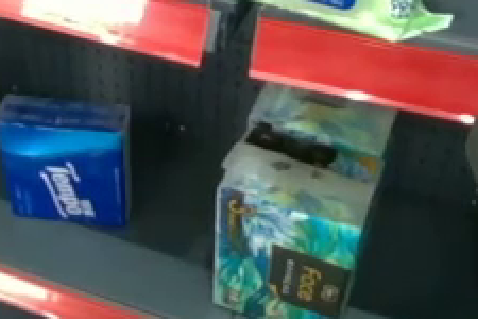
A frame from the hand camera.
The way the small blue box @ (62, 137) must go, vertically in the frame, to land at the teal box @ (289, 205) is down.
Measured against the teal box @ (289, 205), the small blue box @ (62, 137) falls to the left in the image.
